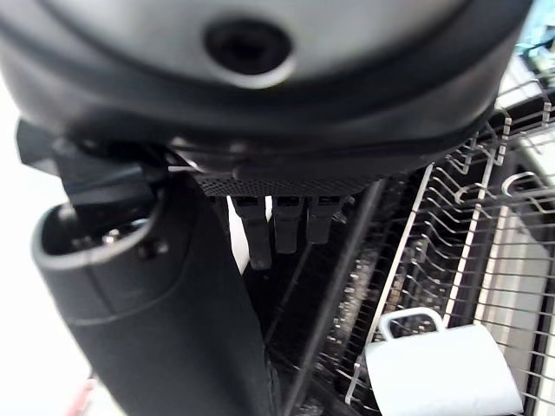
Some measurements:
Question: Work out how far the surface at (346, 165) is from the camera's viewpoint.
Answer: approx. 6.5 cm

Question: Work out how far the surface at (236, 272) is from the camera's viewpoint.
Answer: approx. 7.8 cm

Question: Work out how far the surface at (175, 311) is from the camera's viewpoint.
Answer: approx. 5.7 cm

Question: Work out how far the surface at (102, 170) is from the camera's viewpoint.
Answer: approx. 5.2 cm

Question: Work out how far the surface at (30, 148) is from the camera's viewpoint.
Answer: approx. 5.0 cm

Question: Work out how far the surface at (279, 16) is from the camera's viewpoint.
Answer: approx. 3.9 cm

